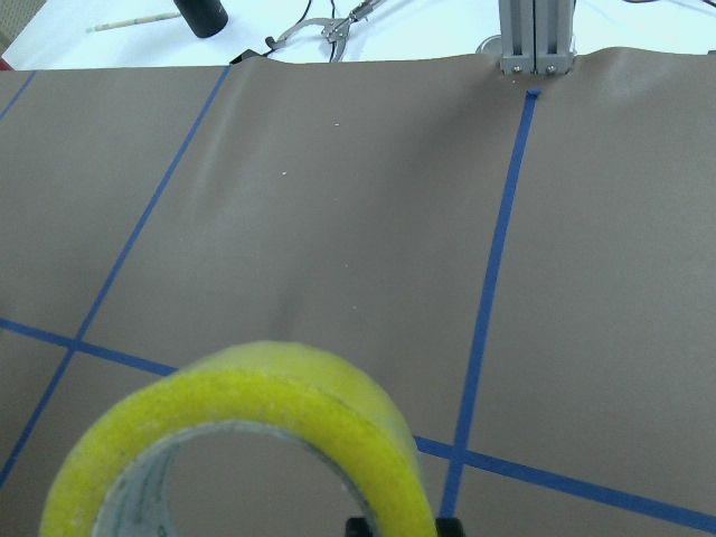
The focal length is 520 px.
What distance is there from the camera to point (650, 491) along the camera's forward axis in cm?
32.2

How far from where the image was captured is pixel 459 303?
425mm

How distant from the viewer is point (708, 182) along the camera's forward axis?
1.345ft

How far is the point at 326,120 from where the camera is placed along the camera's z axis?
58.4 centimetres

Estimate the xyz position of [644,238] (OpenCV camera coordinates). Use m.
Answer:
(0.225, -0.022, 0.404)

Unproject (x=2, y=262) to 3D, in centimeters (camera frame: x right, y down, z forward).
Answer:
(-43.8, -0.5, 63.4)

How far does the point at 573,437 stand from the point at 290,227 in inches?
12.40

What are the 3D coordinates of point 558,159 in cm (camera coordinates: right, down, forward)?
(18.0, -9.6, 46.3)

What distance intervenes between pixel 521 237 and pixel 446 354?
4.71 inches

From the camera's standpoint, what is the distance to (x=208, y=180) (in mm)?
593

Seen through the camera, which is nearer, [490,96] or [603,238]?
[603,238]

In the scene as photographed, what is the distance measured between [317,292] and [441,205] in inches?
5.52

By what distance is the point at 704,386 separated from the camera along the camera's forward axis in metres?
0.342

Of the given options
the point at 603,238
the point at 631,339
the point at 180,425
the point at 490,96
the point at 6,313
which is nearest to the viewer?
the point at 180,425

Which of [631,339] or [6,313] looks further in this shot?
[6,313]

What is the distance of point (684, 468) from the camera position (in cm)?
32.3

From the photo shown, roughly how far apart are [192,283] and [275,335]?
0.391 feet

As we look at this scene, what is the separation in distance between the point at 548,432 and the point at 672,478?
76 mm

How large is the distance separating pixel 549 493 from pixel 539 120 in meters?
0.330

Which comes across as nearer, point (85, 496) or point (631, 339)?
point (85, 496)

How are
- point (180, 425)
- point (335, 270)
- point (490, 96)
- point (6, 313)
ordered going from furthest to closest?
point (6, 313) > point (490, 96) > point (335, 270) > point (180, 425)

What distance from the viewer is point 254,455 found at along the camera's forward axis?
1.354 ft

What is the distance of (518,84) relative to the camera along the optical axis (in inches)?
20.51
